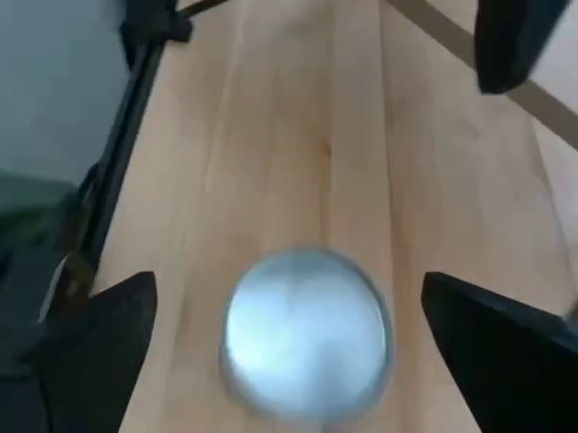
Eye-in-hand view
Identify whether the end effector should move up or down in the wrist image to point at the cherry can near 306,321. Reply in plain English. The answer is down.
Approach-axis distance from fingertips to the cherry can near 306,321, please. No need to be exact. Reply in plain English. Estimated 3 cm.
